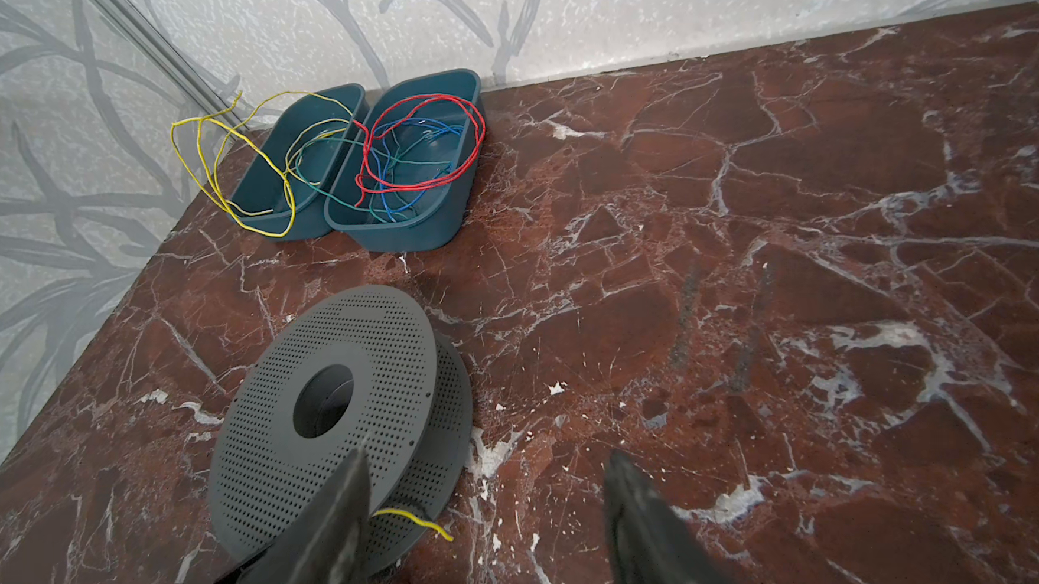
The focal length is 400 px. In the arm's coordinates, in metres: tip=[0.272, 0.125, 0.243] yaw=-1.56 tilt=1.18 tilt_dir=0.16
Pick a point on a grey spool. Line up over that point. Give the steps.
Grey spool: pixel (355, 378)
Going straight down, the gripper lands at: (600, 541)
Offset right in the picture ≈ -0.166 m
Offset up in the picture ≈ 0.103 m
Picture right, in the arm's axes = (cos(yaw), sin(yaw)) = (cos(-1.56), sin(-1.56)) = (0.011, -1.000)
Picture up, in the arm's axes = (-sin(yaw), cos(yaw)) = (1.000, 0.011)
Move = offset right × picture right + offset up × picture up = -0.166 × (0.011, -1.000) + 0.103 × (1.000, 0.011) = (0.101, 0.167) m
New position = tip + move = (0.272, 0.125) + (0.101, 0.167) = (0.373, 0.292) m
Distance to move = √(0.101² + 0.167²) = 0.195 m
Lined up before the move (within 0.02 m)? 0.195 ≥ 0.02, so no
